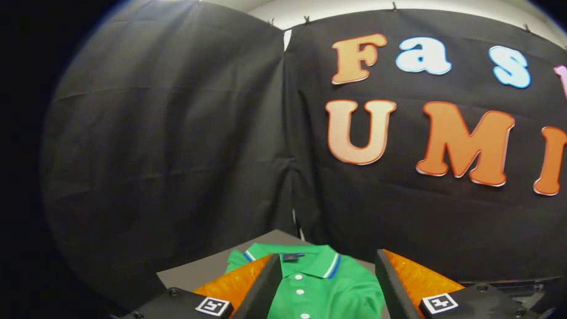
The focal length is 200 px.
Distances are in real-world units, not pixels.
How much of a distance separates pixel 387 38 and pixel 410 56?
181 mm

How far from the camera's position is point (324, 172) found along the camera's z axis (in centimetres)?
103.8

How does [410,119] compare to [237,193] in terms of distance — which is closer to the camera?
[410,119]

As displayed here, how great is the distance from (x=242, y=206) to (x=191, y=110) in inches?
22.48

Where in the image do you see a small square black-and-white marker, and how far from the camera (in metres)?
(213,305), 0.062 metres

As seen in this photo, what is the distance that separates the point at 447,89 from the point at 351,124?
0.48 metres

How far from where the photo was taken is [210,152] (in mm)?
855

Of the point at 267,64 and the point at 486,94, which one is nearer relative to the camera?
the point at 486,94

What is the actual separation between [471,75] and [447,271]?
1023 mm

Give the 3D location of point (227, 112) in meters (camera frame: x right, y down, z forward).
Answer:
(-0.271, -0.251, 0.900)

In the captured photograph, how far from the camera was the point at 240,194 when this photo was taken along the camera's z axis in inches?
37.56

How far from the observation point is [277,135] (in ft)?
3.54

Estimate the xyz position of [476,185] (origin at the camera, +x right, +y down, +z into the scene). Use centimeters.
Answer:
(70.8, 9.6, 48.6)

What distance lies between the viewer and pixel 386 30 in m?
0.74

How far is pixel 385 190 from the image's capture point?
0.78 m

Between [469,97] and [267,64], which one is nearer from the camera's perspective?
[469,97]

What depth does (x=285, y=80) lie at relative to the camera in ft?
3.62

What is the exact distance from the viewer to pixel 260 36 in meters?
0.97
